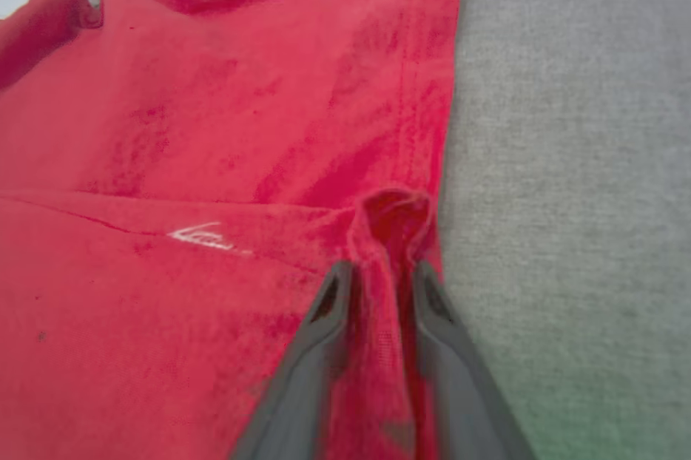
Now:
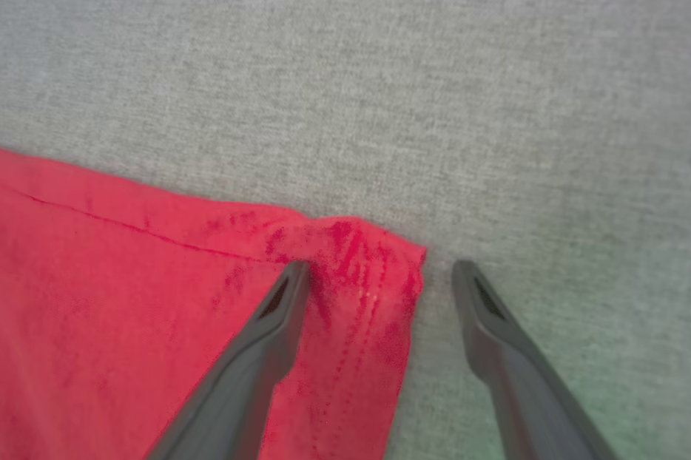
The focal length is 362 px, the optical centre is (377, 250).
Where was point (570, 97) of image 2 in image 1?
[563, 64]
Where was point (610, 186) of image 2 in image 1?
[612, 115]
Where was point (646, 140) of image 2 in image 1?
[631, 84]
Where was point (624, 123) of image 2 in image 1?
[610, 75]
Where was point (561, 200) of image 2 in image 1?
[573, 128]
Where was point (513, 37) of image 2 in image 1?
[509, 35]
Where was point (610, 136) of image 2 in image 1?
[602, 84]
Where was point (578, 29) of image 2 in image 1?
[558, 26]
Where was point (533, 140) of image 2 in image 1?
[540, 93]
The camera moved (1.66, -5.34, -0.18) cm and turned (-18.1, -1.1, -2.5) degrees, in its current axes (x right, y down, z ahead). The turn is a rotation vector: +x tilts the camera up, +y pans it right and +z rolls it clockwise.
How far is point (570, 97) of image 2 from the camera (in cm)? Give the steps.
Match in image 1: (563, 64)
Lens distortion: small
Without the rotation = (563, 64) rotated by (18.1, 1.1, 2.5) degrees = (635, -107)
Parallax in y = -107 - 97 = -204 px
Pixels from centre = -107 - 250 = -357 px
Depth = (focal length · move down - pixels from centre · move ahead) / parallax = (362 · (-5.34) - (-357) · (-0.18)) / (-204) = (-1933.08 - 64.26) / (-204) = -1997.34 / (-204) = 9.8 cm
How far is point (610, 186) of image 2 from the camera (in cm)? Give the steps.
Match in image 1: (612, 115)
Lens distortion: small
Without the rotation = (612, 115) rotated by (18.1, 1.1, 2.5) degrees = (679, -28)
Parallax in y = -28 - 186 = -214 px
Pixels from centre = -28 - 250 = -278 px
Depth = (focal length · move down - pixels from centre · move ahead) / parallax = (362 · (-5.34) - (-278) · (-0.18)) / (-214) = (-1933.08 - 50.04) / (-214) = -1983.12 / (-214) = 9.3 cm
